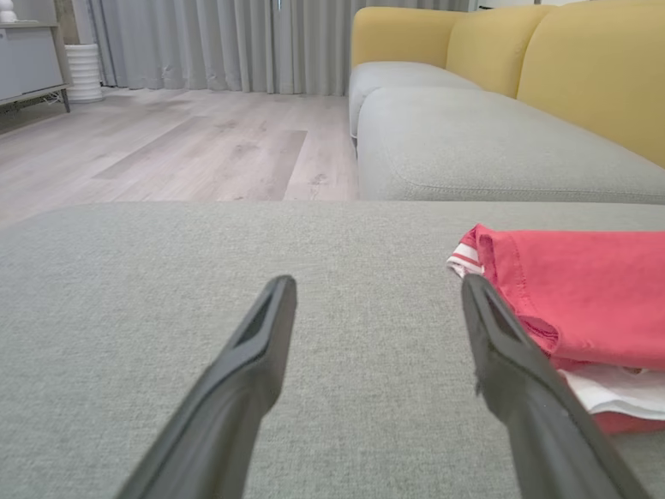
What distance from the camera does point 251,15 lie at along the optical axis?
3.347m

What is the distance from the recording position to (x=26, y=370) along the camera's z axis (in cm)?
23.4

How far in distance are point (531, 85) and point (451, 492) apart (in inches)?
61.51

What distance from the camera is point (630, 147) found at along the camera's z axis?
2.869ft

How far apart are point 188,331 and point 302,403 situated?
0.294 ft

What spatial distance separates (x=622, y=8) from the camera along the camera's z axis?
3.177 feet

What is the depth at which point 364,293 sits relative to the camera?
0.283 meters

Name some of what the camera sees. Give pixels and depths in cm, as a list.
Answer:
- garment (650, 297): 22.7 cm

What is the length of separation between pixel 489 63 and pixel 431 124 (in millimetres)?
1161

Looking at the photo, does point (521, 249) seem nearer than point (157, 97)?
Yes

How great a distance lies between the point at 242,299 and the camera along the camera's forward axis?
0.923ft

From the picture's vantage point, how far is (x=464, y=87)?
1.672 meters

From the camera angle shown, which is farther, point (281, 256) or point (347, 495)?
point (281, 256)

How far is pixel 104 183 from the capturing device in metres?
1.574

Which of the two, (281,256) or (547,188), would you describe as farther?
(547,188)

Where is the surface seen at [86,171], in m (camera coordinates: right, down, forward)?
(-0.928, -0.295, 1.673)

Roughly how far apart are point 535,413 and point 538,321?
0.532 feet

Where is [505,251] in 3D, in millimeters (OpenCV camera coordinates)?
(108, 1, 253)
